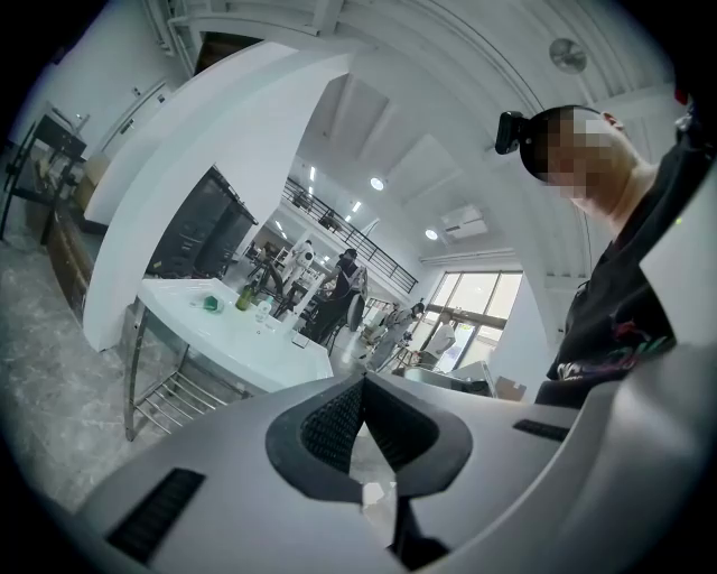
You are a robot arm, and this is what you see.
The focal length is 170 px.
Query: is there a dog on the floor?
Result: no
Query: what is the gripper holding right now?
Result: nothing
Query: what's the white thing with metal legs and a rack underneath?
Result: a table
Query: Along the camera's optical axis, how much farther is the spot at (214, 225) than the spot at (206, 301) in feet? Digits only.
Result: 2.3
